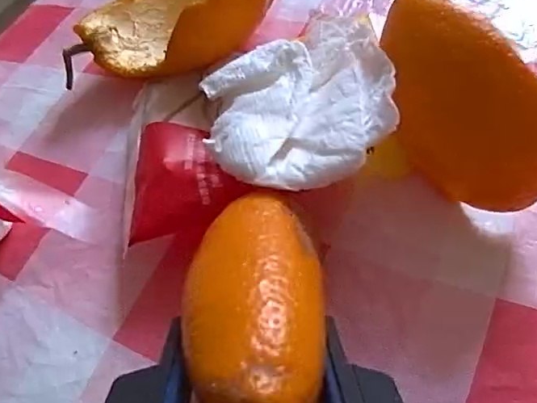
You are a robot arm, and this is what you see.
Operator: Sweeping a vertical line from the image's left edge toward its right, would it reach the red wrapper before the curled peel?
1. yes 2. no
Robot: 1.
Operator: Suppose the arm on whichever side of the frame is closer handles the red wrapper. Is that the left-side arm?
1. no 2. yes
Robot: 2.
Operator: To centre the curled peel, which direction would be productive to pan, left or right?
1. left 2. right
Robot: 2.
